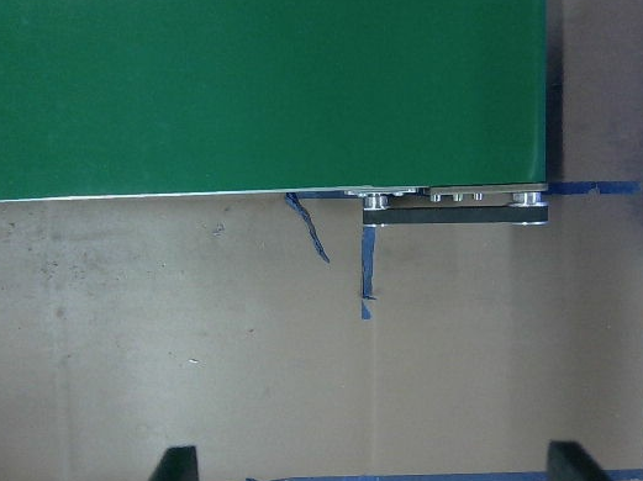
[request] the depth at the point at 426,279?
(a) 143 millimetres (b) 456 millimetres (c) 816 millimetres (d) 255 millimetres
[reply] b
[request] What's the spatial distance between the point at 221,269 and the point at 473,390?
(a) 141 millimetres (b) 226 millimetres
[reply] b
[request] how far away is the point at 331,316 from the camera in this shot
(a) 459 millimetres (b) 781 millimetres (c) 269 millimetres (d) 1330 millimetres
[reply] a
